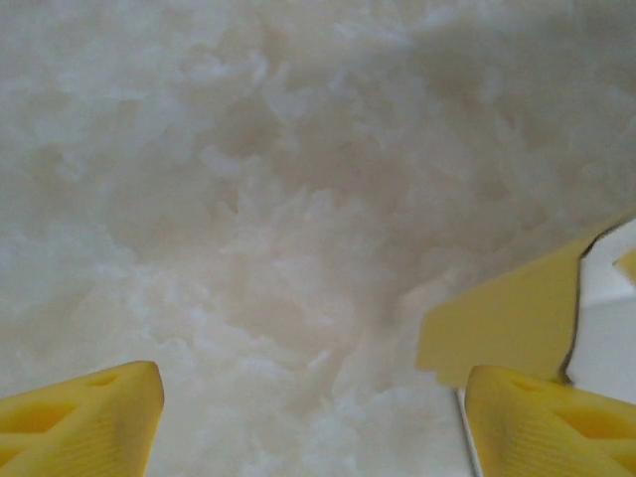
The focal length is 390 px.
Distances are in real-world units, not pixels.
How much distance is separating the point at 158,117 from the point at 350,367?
176 millimetres

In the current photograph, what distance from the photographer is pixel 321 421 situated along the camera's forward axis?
0.678 feet

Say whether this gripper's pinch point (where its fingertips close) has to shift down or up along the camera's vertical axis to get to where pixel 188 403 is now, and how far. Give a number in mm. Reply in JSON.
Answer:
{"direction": "down", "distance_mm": 50}

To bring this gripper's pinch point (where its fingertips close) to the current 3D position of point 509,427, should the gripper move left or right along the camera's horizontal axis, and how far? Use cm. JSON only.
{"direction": "right", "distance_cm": 3.8}

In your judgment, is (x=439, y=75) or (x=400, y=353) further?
(x=439, y=75)

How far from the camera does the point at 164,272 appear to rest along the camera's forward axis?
210 mm

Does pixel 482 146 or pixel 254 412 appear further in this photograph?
pixel 482 146

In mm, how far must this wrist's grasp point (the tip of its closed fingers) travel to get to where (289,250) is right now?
128

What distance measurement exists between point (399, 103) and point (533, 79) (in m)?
0.091

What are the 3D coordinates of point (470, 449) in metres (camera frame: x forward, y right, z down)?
(0.212, 0.087, 0.114)

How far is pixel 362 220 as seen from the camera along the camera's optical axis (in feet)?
0.735

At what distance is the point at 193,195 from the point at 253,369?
0.100 metres

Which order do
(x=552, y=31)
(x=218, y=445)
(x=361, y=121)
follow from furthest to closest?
1. (x=552, y=31)
2. (x=361, y=121)
3. (x=218, y=445)

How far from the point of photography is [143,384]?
0.278ft

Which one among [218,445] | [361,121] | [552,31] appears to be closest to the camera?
[218,445]

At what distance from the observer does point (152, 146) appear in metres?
0.218

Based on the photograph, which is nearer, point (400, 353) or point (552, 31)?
point (400, 353)

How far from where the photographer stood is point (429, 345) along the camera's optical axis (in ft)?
0.674

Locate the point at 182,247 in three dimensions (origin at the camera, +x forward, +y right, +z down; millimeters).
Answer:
(212, -70, 3)

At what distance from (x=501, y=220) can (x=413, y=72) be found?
105 millimetres

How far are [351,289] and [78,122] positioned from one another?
0.179m

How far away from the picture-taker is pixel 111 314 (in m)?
0.204

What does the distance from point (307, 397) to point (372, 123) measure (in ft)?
0.523

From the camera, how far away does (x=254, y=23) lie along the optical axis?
0.234 metres

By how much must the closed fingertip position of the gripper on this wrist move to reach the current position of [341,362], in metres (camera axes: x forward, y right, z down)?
(0.118, 0.015, 0.031)

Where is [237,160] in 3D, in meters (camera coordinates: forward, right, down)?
(0.222, -0.042, -0.046)

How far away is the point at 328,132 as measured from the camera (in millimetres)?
229
